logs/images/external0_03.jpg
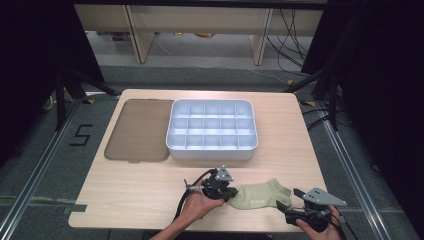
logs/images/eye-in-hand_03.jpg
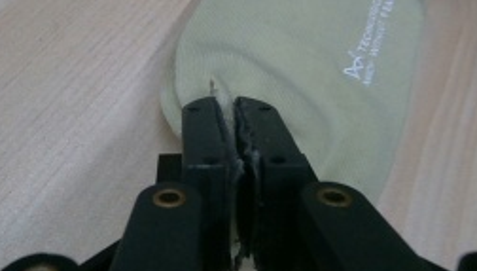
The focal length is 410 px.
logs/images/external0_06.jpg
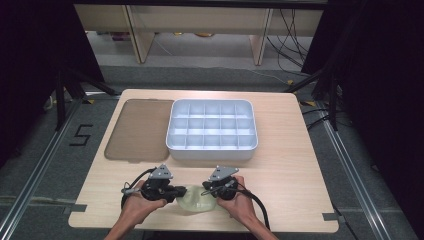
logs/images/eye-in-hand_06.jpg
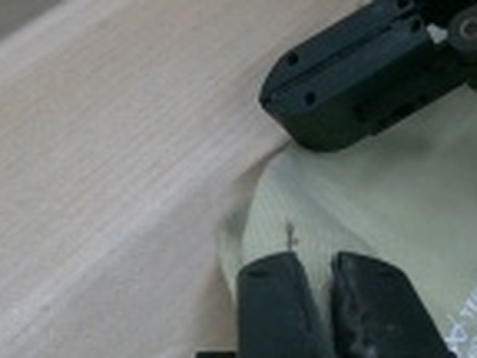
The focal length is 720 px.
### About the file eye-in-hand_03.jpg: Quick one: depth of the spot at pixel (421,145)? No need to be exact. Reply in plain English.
I'd estimate 147 millimetres.

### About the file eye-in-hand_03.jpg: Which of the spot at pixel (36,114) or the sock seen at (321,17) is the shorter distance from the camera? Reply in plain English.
The spot at pixel (36,114) is nearer.

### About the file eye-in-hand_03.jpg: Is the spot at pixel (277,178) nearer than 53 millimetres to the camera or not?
nope

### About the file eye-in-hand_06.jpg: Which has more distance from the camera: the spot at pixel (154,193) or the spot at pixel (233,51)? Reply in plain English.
That would be the spot at pixel (233,51).

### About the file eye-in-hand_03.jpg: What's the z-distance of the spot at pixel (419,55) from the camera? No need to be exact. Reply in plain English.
Roughly 164 millimetres.

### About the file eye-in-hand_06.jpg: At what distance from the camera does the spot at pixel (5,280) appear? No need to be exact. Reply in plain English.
Somewhere near 154 millimetres.

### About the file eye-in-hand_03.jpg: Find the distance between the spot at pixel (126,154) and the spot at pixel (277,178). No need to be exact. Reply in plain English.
57 millimetres or so.

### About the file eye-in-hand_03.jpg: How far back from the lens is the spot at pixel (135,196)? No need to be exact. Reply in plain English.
Its depth is about 113 millimetres.

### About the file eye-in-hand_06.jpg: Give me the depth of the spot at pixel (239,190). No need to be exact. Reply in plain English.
I'd estimate 178 millimetres.

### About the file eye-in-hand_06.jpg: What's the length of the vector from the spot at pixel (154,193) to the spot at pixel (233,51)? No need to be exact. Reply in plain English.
About 52 millimetres apart.

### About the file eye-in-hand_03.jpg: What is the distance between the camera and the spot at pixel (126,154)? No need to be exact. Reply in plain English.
Looks like 116 millimetres.

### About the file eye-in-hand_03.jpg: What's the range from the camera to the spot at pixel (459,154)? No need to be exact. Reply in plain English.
Around 150 millimetres.

